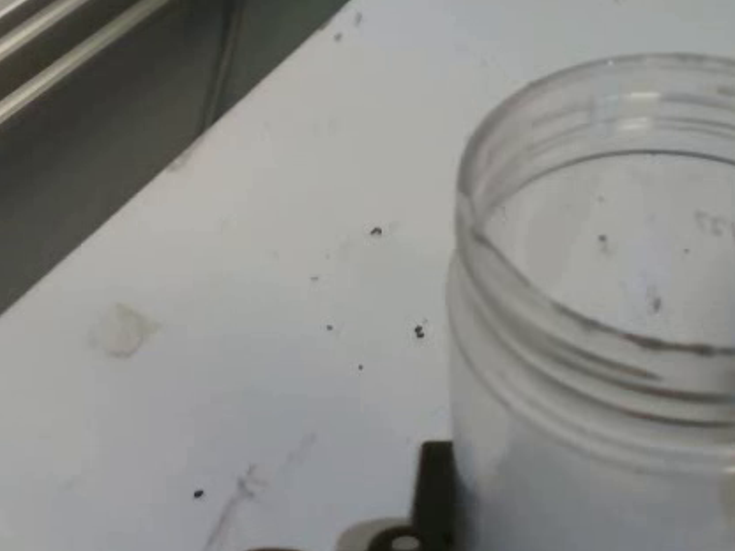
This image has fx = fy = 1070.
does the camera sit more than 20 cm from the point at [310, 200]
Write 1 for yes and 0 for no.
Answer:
1
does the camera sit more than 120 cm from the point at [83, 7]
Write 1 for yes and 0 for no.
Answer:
0
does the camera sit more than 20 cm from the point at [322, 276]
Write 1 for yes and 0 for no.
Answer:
1
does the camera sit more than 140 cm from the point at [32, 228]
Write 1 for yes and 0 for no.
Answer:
0
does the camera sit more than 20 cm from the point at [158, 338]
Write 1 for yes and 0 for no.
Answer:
1
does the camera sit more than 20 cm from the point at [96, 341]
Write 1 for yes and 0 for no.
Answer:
1
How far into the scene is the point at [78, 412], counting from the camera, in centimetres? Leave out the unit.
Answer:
33.6
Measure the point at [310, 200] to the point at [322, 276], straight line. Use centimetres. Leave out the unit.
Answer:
3.9
